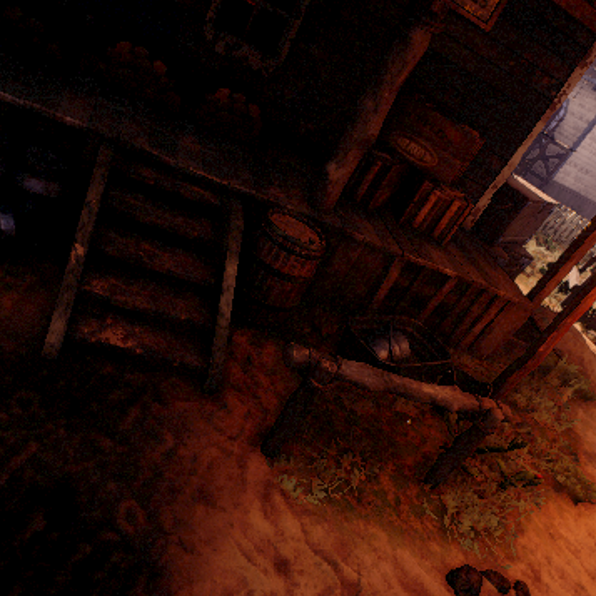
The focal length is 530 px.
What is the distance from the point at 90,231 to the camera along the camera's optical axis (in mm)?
3901

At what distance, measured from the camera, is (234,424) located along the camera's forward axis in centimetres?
391

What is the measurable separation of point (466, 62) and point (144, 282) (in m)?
4.92

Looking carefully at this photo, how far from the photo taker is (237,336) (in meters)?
4.86

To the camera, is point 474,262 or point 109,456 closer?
point 109,456

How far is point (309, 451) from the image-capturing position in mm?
4038

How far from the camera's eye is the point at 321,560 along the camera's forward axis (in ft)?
10.7

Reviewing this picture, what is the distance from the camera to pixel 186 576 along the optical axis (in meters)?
2.79

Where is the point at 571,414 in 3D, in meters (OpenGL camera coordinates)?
(3.60, -1.57, -7.08)

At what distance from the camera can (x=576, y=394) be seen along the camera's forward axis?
7.24m

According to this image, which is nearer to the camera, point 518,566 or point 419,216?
point 518,566

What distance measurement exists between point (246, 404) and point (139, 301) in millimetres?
1149

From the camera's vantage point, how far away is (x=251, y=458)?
373 cm

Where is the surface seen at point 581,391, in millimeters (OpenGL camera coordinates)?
(3925, -1326, -7482)

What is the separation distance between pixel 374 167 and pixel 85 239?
3.36m

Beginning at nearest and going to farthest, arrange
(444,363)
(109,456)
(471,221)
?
(109,456) → (444,363) → (471,221)

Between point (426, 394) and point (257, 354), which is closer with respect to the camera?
point (426, 394)

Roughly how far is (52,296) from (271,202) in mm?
2123

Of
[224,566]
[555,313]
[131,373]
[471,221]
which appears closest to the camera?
[224,566]

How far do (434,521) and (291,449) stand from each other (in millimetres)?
1276

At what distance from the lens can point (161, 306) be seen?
4.08 m

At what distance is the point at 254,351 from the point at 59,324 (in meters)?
1.80

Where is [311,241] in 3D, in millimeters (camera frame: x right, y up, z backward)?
(108, 486, -4802)
